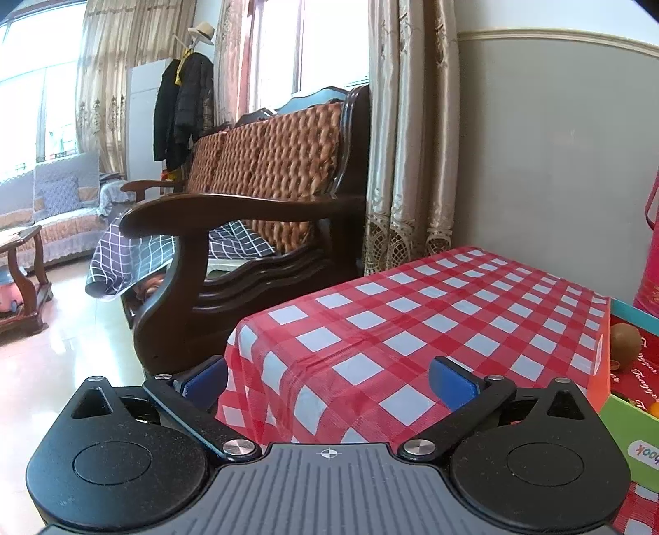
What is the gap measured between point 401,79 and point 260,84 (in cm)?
127.2

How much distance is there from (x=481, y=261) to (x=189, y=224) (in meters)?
0.550

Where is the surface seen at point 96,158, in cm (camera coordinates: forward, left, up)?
(202.0, 210.0, 114.2)

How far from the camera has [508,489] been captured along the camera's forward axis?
42 millimetres

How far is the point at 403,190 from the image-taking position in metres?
0.623

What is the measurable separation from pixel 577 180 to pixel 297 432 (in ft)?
2.124

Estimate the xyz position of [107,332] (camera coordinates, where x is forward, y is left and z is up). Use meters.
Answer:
(1.172, 1.049, -0.227)

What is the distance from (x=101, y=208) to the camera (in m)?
1.797

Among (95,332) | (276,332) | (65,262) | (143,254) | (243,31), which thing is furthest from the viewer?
(65,262)

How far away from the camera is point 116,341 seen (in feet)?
3.686

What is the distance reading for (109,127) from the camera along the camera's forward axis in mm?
2170

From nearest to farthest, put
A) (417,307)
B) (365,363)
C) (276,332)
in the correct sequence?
(365,363), (276,332), (417,307)

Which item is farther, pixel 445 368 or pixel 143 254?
pixel 143 254

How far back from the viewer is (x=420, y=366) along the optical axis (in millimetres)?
255

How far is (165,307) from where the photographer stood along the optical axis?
549mm

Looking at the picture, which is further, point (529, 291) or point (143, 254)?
point (143, 254)

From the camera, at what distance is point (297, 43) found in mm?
1129

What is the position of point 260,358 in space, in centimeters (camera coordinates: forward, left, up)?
(28.1, 6.5, -6.9)

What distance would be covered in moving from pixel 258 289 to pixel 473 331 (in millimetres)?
502

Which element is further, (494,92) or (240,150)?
(240,150)

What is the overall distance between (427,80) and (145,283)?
2.562 feet

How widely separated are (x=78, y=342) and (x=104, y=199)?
4.109 feet

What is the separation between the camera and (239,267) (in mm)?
701
